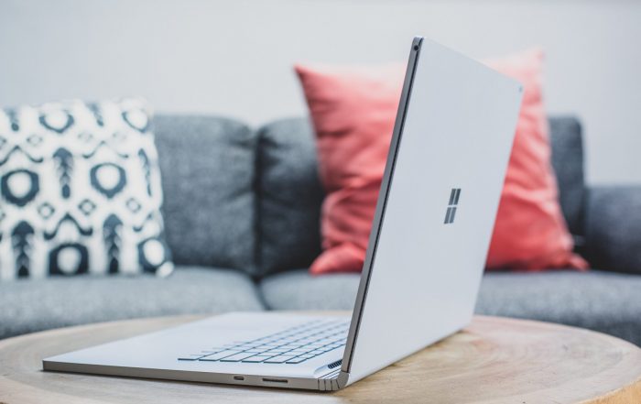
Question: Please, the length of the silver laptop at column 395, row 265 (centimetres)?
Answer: 37

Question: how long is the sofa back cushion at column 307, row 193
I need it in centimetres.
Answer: 60

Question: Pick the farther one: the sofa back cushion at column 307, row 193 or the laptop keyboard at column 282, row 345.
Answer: sofa back cushion

